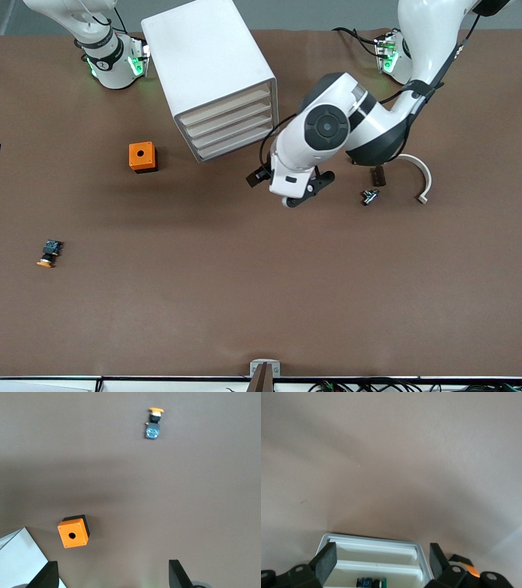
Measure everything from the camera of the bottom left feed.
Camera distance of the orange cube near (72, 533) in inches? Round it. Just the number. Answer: 23
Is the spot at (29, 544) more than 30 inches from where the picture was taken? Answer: no
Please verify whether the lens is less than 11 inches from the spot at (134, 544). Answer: no
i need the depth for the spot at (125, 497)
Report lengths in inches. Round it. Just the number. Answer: 23
